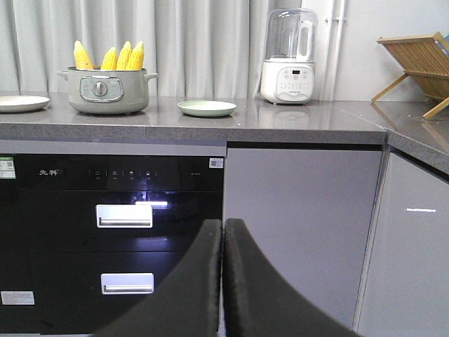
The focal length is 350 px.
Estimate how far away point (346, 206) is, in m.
1.076
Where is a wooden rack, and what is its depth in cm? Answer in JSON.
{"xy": [417, 64], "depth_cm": 135.2}
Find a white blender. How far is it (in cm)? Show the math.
Pixel: (287, 58)
Endpoints: (264, 54), (313, 57)
Size in pixels = sqrt((313 - 264)**2 + (57 - 54)**2) = 49 px
Actual size ~ 21.2 cm
Depth = focal length * actual size / size in pixels = 350 * 21.2 / 49 = 151.4 cm
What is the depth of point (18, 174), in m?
0.982
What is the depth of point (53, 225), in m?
1.037
